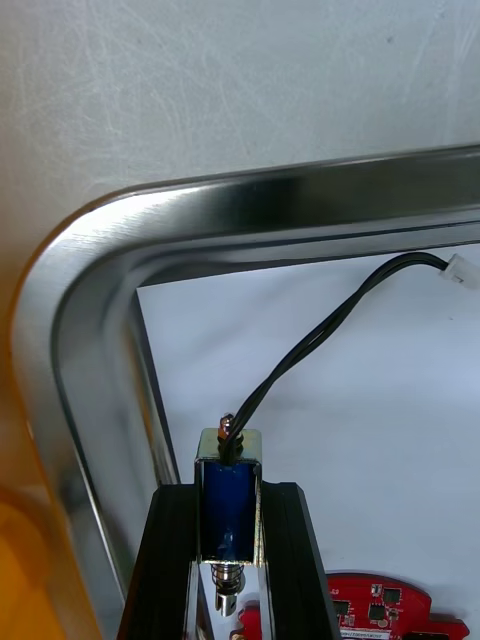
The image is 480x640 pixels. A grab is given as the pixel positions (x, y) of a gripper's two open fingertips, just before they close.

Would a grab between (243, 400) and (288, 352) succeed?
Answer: No

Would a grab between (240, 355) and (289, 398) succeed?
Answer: Yes

